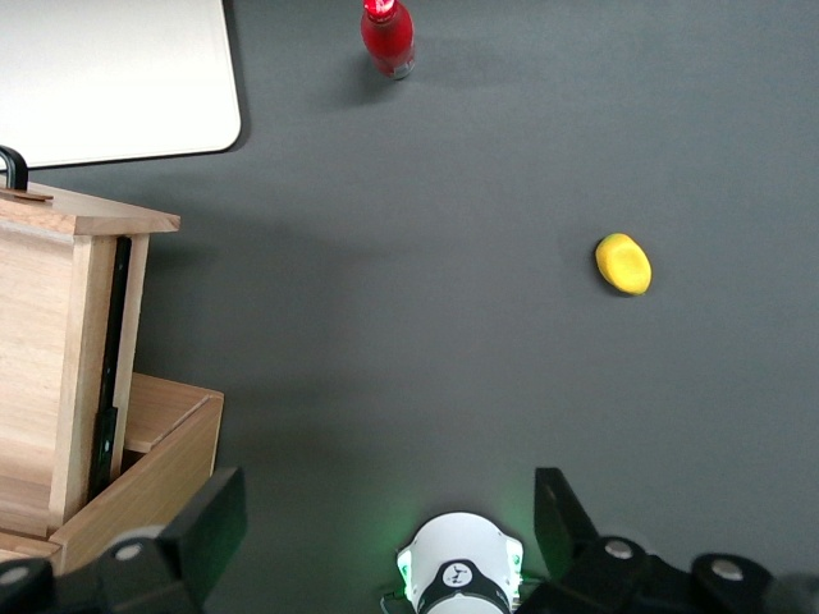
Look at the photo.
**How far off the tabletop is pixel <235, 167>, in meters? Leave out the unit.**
0.000

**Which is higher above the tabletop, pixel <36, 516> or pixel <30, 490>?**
pixel <36, 516>

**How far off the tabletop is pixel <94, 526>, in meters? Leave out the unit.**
0.274

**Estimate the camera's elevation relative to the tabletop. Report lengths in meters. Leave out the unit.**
0.650

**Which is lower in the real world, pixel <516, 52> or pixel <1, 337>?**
pixel <516, 52>

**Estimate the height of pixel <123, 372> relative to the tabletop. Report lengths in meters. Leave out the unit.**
0.218

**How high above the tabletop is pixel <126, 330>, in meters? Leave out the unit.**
0.218

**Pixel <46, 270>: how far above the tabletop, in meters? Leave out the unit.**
0.214

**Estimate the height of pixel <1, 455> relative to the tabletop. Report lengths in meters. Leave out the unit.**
0.216

